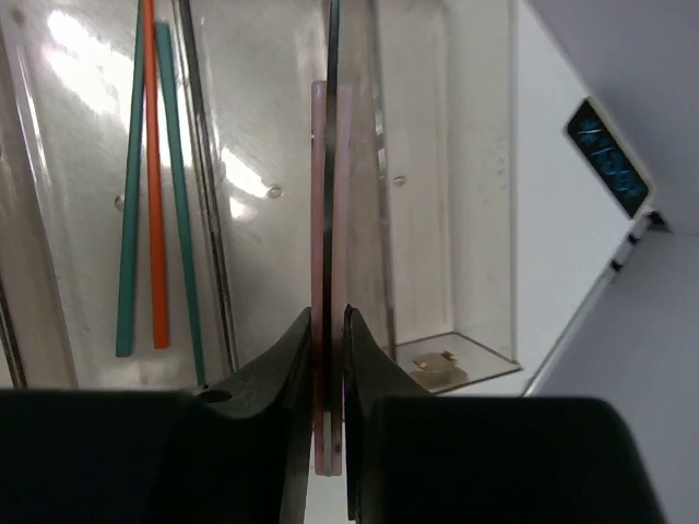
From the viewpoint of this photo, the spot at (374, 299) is 11 inches away.
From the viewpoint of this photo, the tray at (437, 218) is 11 inches away.
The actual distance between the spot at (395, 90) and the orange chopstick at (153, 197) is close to 6 inches.
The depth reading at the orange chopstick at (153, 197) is 9 inches.
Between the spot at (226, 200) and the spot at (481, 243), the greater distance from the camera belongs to the spot at (481, 243).
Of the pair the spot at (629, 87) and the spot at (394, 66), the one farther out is the spot at (629, 87).
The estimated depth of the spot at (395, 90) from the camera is 10 inches.
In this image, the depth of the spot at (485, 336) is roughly 11 inches.
